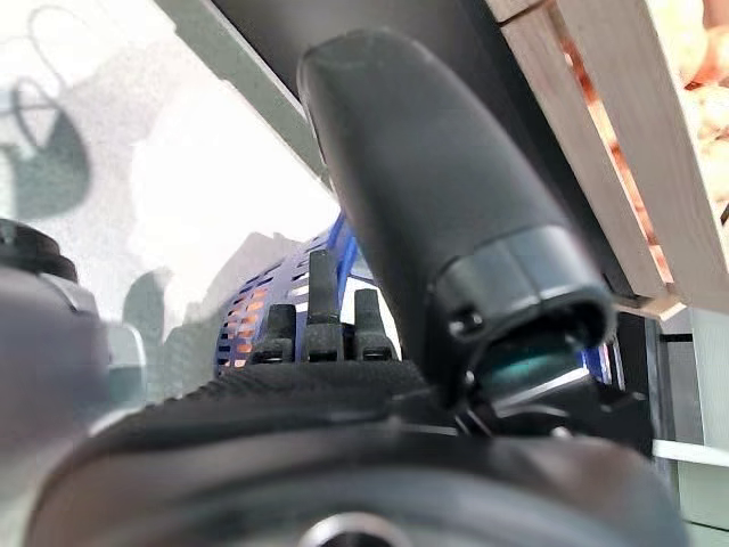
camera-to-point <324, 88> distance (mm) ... 81
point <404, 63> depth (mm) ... 75
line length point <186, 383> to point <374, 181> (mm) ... 459
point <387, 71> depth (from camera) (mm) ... 74
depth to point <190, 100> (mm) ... 489
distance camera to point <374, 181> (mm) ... 65
